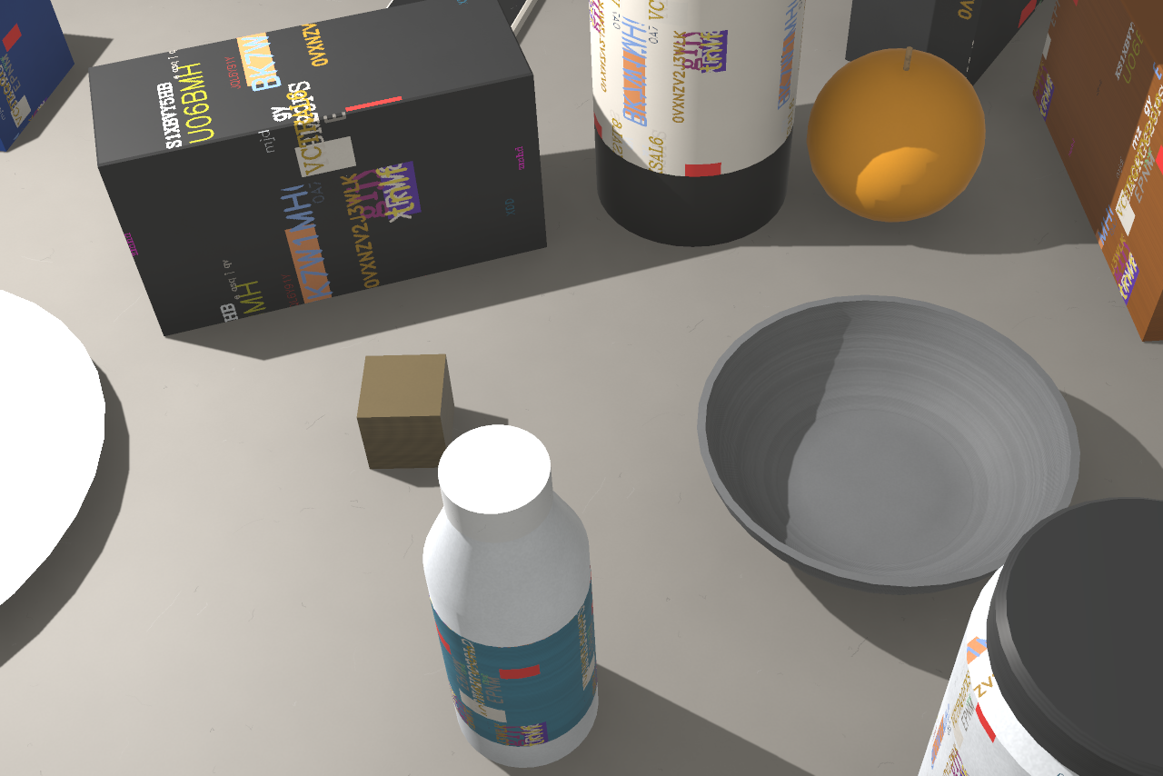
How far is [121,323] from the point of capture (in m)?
0.58

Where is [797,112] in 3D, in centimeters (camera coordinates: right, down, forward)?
(10.5, -13.4, 66.0)

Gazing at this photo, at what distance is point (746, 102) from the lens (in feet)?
1.79

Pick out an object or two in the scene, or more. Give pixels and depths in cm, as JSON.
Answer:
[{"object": "bowl", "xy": [886, 442], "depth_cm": 51.8}, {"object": "box", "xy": [321, 158], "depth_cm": 53.2}]

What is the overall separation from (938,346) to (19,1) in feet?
1.52

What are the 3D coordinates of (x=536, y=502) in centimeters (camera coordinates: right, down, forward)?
(-1.2, 3.0, 35.6)

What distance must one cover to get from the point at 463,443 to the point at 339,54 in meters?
0.24

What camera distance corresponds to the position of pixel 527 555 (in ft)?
1.20

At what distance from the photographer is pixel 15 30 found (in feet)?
2.15

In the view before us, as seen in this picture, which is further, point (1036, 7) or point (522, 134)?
point (1036, 7)

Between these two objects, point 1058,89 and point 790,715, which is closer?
point 790,715

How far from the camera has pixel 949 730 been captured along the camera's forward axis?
13.09 inches

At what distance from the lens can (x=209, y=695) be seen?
0.46 meters

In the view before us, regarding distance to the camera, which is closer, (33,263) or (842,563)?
(842,563)

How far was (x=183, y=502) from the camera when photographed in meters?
0.52

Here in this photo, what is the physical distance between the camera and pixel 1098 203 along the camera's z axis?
58.8cm

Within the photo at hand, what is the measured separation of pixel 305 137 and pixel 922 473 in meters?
0.27

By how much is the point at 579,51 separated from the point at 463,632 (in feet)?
1.31
